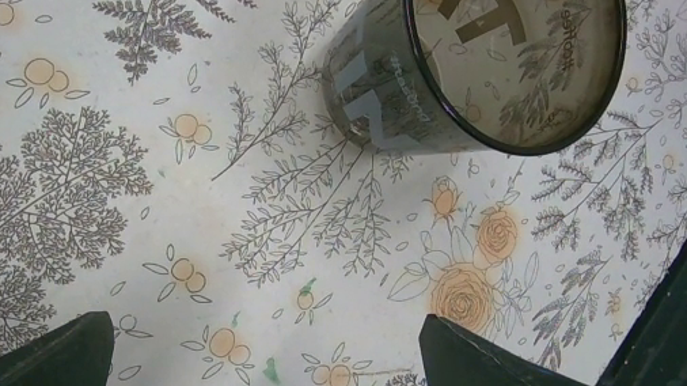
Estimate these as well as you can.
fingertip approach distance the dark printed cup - 5.4 inches
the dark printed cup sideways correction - 3.7 inches right
